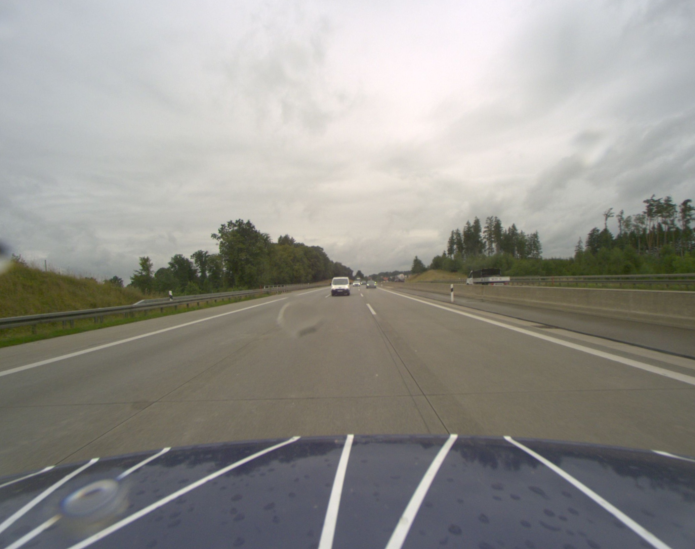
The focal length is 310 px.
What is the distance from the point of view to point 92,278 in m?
19.2

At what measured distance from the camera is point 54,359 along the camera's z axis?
731cm

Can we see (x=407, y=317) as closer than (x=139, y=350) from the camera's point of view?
No

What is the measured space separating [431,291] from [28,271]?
97.4ft

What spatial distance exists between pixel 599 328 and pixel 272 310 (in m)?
14.7

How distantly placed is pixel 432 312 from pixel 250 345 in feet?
29.8

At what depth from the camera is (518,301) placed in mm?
14779

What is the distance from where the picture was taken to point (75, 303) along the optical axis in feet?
52.8

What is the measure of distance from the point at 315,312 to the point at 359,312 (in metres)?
2.32

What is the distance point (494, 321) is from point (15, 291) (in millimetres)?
20958

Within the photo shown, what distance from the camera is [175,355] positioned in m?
7.25

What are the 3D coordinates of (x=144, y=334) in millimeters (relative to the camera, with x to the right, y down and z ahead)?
(-6961, 2065, 10549)

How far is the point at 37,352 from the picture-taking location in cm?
819

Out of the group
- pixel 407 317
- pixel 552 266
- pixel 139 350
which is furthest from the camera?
pixel 552 266

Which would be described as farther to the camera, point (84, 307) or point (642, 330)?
point (84, 307)

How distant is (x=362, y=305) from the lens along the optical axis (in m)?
19.3

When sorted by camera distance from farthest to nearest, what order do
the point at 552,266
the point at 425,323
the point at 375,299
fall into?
the point at 552,266, the point at 375,299, the point at 425,323

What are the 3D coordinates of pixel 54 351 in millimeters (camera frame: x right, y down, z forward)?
(-7857, 2076, 8287)

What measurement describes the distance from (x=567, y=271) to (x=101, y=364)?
304ft

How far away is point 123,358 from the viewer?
7.23 m

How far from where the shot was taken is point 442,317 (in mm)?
12644

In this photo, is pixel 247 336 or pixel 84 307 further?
pixel 84 307

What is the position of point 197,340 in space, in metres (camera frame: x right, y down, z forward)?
(-4.46, 1.97, 9.16)
